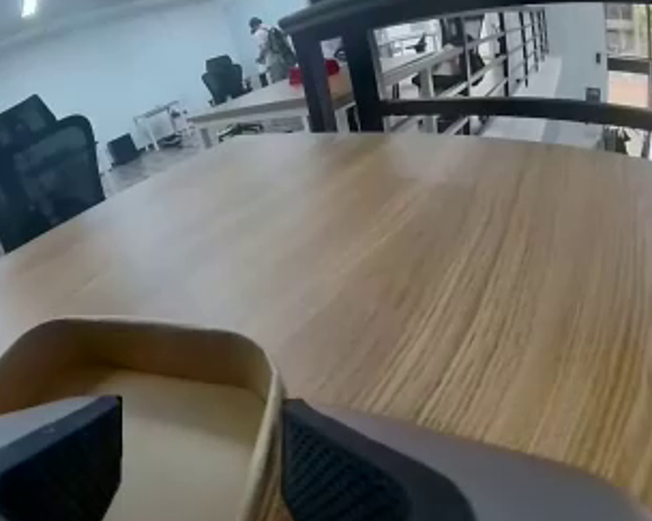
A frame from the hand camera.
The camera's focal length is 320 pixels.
(1) For this image, determine the depth of pixel (387,71). Give it in centimetres.
Solution: 129.9 cm
(2) Kindly provide the distance between pixel (301,511) and pixel (13,179). Give it in centimetres.
Solution: 124.8 cm
(3) What's the camera depth reading for pixel (86,58) (centimetres)?
Solution: 374.2 cm
(4) is pixel (271,146) closer than 30 cm to the camera
(yes/no)
Solution: no
(5) the depth at pixel (129,348) (centimetres)?
Solution: 13.5 cm
(6) If I'm looking through this camera, how far away is pixel (421,299) (centimetres)?
Solution: 25.5 cm
